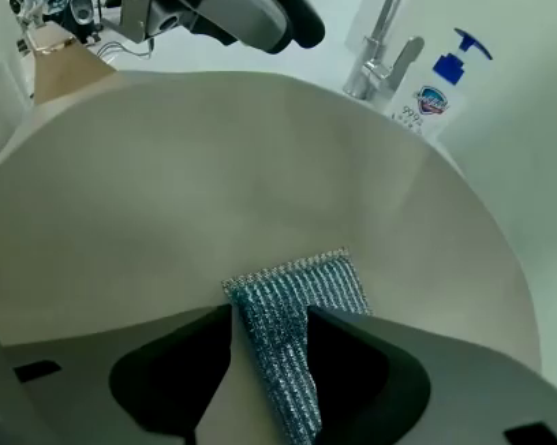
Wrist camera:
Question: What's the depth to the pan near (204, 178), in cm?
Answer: Around 13.3 centimeters.

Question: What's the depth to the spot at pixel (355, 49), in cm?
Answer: Around 43.8 centimeters.

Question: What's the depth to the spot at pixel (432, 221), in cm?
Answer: Around 14.3 centimeters.

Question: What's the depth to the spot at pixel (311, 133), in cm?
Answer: Around 14.0 centimeters.

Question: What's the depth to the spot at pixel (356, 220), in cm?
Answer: Around 15.7 centimeters.

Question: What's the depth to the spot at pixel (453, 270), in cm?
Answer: Around 13.3 centimeters.

